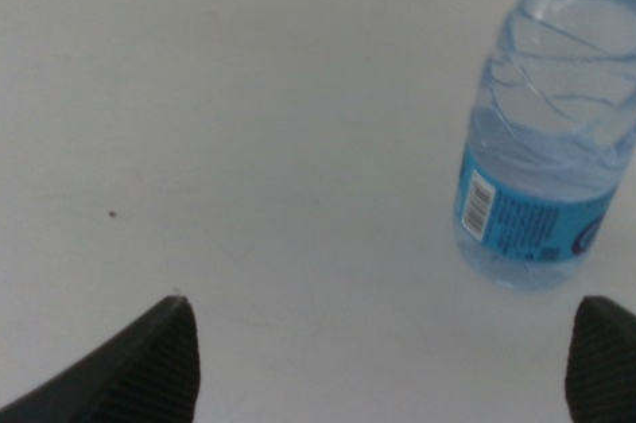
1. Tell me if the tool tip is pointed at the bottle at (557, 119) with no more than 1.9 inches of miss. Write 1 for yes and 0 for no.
0
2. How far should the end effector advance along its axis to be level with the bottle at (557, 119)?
roughly 10.7 centimetres
